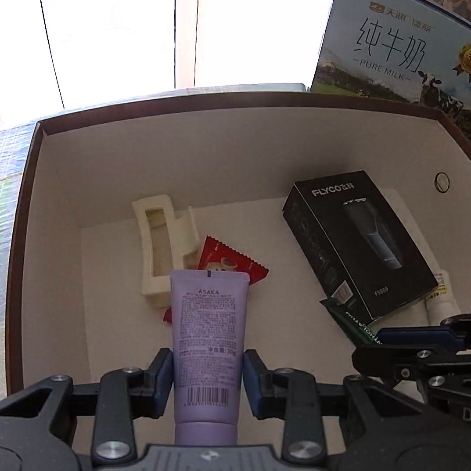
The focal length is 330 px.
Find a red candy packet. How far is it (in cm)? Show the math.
Location: (217, 256)
Endpoints: (202, 252), (268, 271)
Size in the image = √((268 − 202)² + (271 − 252)²) = 69 px
Physical size ≈ 4.9 cm
Depth = focal length × physical size / size in the image = 330 × 4.9 / 69 = 23.4 cm
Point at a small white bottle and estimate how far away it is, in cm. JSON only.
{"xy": [441, 305], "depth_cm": 23.2}
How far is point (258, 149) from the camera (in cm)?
23.5
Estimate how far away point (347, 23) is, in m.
0.27
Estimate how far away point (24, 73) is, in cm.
101.0
